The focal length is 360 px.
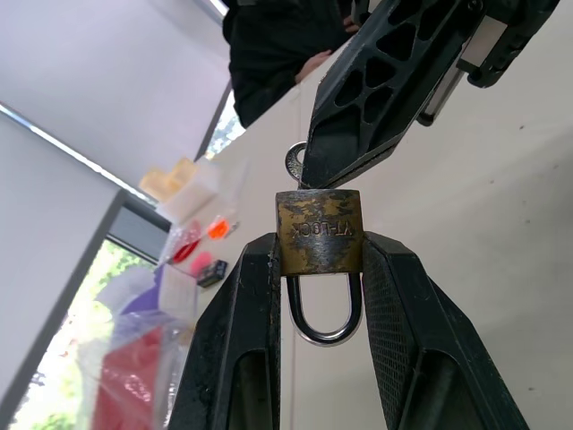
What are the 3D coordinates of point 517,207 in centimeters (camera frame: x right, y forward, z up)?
(15.4, 23.4, 0.6)

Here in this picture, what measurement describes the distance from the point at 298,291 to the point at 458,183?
0.733 feet

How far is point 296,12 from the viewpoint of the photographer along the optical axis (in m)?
0.933

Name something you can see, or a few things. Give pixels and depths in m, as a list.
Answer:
- brass padlock (320,230): 0.100 m
- key (295,162): 0.112 m

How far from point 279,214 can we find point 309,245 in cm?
1.2

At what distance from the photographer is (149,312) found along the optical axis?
1.447 feet

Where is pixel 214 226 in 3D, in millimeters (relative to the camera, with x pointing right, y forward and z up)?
(-122, 601, -17)

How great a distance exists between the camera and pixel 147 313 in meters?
0.436

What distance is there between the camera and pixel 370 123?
0.100 metres

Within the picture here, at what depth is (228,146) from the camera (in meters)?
0.800

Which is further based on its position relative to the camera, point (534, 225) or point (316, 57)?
point (316, 57)

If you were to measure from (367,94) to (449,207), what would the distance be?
0.669 ft

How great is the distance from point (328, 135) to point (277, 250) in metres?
0.037

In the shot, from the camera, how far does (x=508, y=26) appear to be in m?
0.100

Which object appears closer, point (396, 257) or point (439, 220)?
point (396, 257)

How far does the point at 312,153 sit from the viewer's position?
106mm

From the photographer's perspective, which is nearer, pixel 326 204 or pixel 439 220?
pixel 326 204

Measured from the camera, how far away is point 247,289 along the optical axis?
70 mm
